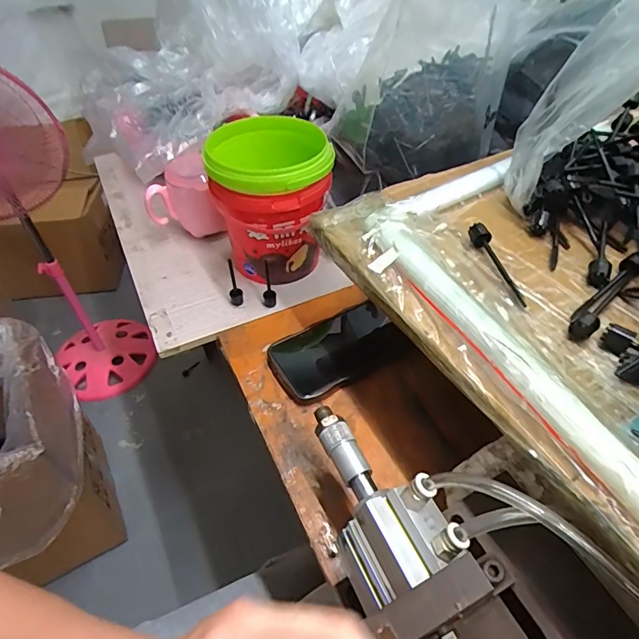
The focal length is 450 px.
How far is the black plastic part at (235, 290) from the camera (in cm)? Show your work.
Edge pixels: (231, 259), (233, 306)
Real size ~ 5.3 cm
Apparent size = sqrt((233 - 231)**2 + (306 - 259)**2) = 47 px
Depth = focal length * real size / apparent size = 450 * 5.3 / 47 = 50.7 cm
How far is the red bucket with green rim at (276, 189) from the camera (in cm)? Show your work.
Edge pixels: (272, 115), (272, 284)
Real size ~ 19.7 cm
Apparent size = 284 - 115 = 169 px
Depth = focal length * real size / apparent size = 450 * 19.7 / 169 = 52.5 cm
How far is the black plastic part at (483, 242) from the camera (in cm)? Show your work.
Edge pixels: (473, 223), (524, 307)
Real size ~ 7.4 cm
Apparent size = sqrt((524 - 473)**2 + (307 - 223)**2) = 98 px
Depth = focal length * real size / apparent size = 450 * 7.4 / 98 = 34.0 cm
